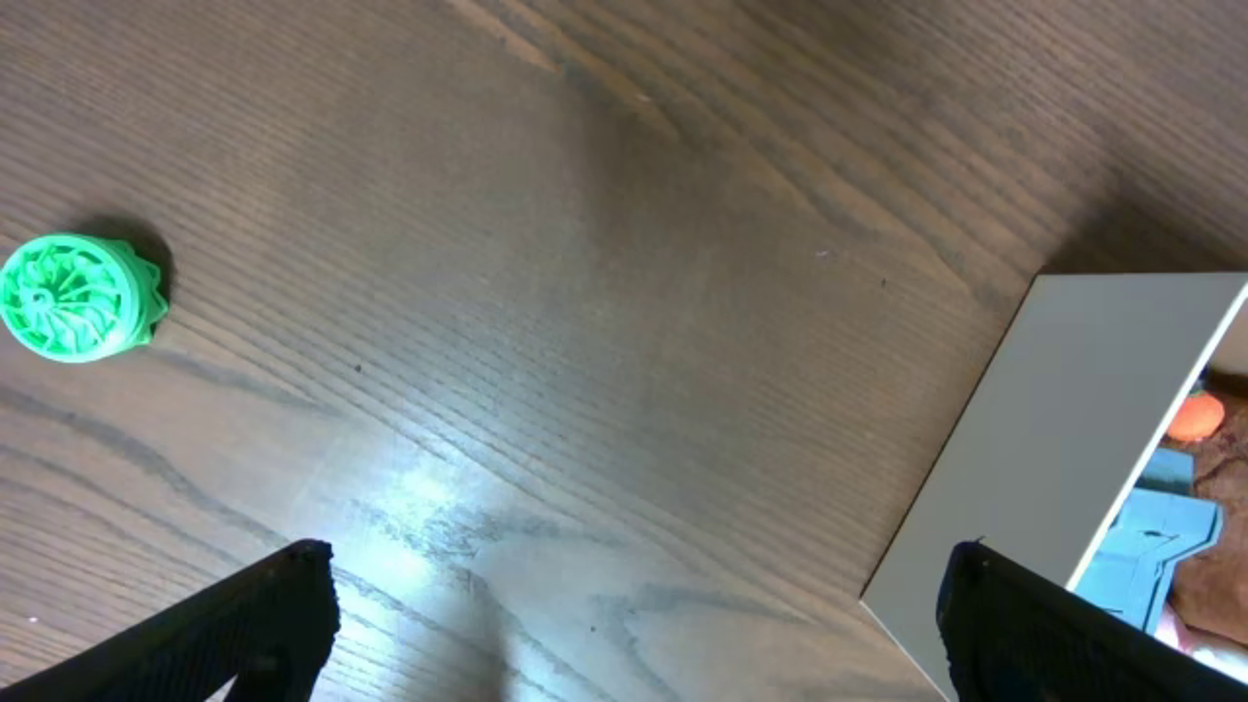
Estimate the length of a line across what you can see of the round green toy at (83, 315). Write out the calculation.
True size ≈ 5.1 cm
Endpoints: (83, 236), (83, 361)
Apparent size = 361 - 236 = 125 px
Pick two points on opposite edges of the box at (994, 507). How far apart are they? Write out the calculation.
True size ≈ 18.9 cm
Endpoints: (891, 635), (1183, 274)
Apparent size = √((1183 - 891)² + (635 - 274)²) = 464 px
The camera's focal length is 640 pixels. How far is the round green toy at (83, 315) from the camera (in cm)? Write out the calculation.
Depth = focal length · true size / apparent size = 640 · 5.1 / 125 = 26.1 cm
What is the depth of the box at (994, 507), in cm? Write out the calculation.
Depth = focal length · true size / apparent size = 640 · 18.9 / 464 = 26.1 cm
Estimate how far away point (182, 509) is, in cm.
28.9
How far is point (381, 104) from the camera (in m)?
0.277
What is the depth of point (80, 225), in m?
0.272
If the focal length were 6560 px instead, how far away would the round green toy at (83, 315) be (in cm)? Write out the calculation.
Depth = focal length · true size / apparent size = 6560 · 5.1 / 125 = 267.6 cm
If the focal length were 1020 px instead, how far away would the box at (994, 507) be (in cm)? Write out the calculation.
Depth = focal length · true size / apparent size = 1020 · 18.9 / 464 = 41.5 cm
